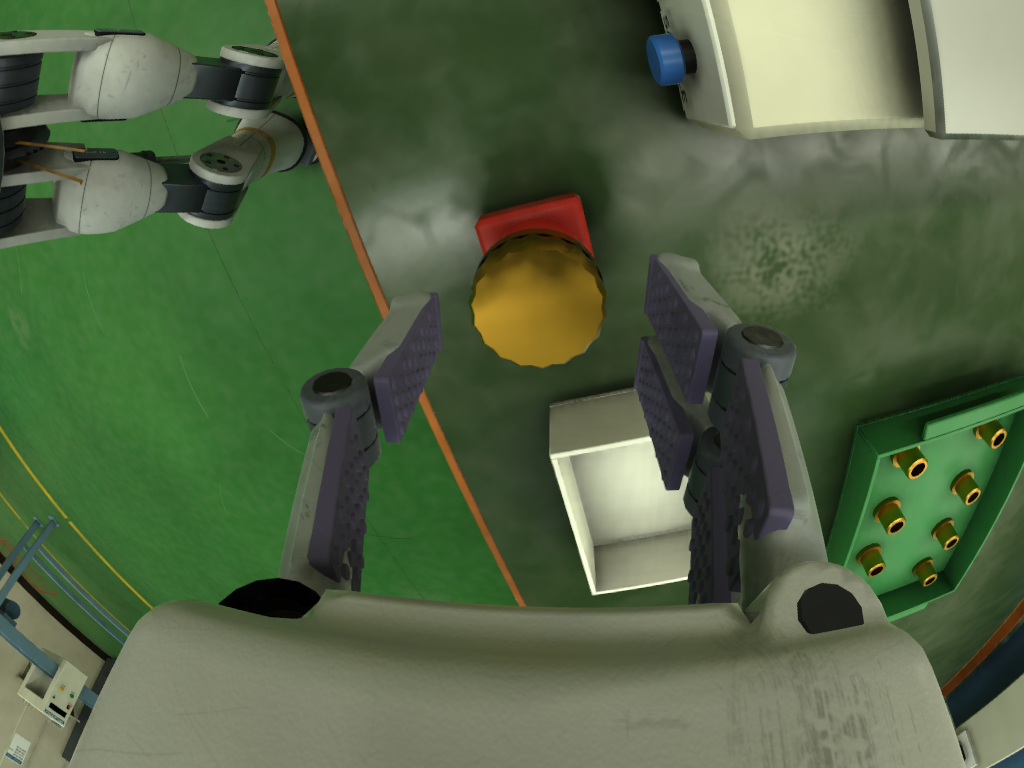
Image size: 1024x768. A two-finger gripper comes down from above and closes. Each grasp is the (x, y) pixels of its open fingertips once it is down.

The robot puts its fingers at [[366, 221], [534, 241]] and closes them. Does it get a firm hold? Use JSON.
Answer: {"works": false, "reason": "finger_hits_object"}

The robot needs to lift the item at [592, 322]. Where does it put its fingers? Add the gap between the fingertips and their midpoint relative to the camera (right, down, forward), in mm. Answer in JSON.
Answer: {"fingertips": [[450, 273], [626, 280]], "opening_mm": 66, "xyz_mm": [10, -40, 178]}

